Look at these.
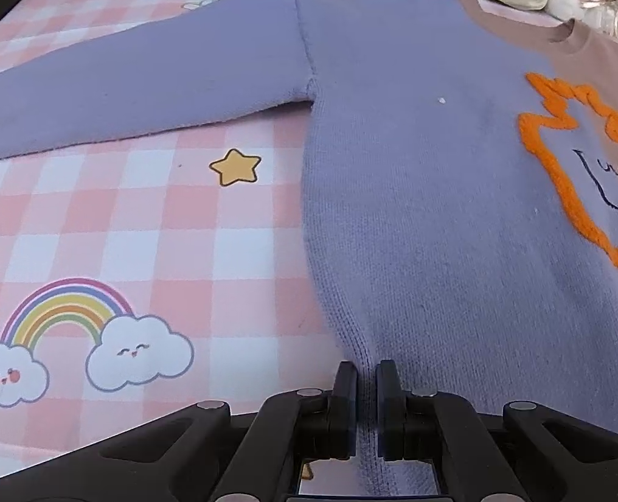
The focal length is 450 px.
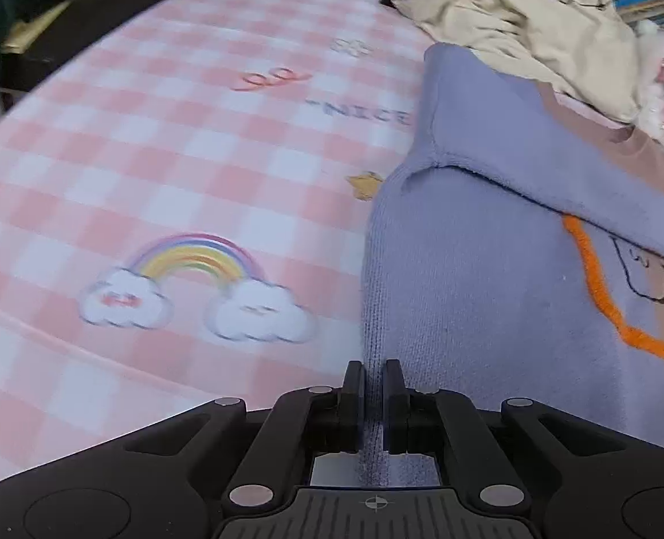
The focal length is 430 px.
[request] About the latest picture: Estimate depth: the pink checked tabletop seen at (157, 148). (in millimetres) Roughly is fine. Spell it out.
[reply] Two hundred thirty millimetres
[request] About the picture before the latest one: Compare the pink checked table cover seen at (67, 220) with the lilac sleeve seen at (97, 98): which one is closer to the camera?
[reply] The pink checked table cover
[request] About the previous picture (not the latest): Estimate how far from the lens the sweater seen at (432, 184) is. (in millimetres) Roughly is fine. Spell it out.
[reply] Two hundred ten millimetres
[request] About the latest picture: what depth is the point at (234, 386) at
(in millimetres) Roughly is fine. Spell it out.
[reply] One hundred sixty-two millimetres
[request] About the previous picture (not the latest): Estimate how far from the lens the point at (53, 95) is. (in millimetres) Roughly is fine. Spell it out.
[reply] Two hundred fifty-one millimetres
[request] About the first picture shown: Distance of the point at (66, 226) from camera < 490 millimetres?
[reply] Yes
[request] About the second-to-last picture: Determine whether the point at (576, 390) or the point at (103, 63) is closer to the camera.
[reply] The point at (576, 390)
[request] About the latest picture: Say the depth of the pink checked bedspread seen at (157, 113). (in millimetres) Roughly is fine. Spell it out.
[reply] Two hundred forty-nine millimetres
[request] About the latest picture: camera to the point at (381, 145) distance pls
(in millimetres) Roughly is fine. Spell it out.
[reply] Two hundred sixty-eight millimetres
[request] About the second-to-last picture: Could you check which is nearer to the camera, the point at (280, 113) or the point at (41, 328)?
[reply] The point at (41, 328)
